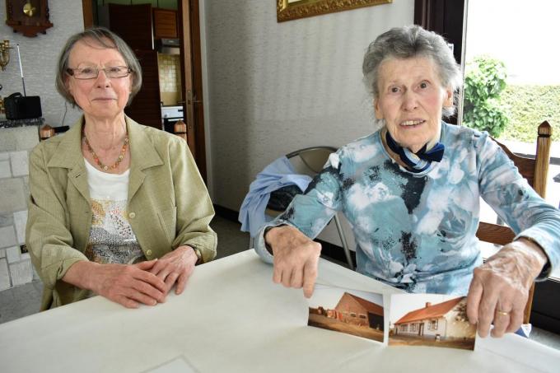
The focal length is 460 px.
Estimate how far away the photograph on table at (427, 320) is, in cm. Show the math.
Edge pixels: (390, 326), (476, 331)
Physical size: about 15.9 cm
Apparent size = sqrt((476 - 390)^2 + (331 - 326)^2) = 86 px
Distance = focal length * physical size / apparent size = 460 * 15.9 / 86 = 85.0 cm
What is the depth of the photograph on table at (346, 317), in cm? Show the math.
Edge pixels: (308, 302), (384, 319)
Physical size: about 15.3 cm
Apparent size = sqrt((384 - 308)^2 + (319 - 302)^2) = 78 px
Distance = focal length * physical size / apparent size = 460 * 15.3 / 78 = 90.2 cm
